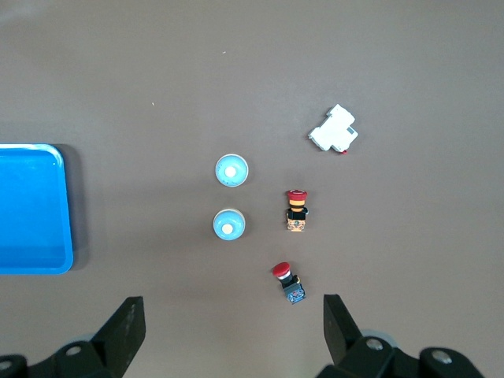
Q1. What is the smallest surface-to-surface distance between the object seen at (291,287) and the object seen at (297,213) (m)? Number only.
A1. 0.071

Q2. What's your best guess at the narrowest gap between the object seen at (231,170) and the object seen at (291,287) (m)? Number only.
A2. 0.182

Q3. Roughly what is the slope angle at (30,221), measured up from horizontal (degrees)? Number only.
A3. 1

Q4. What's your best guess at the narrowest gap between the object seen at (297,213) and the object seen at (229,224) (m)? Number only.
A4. 0.082

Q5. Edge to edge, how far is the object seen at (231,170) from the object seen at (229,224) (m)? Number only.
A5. 0.047

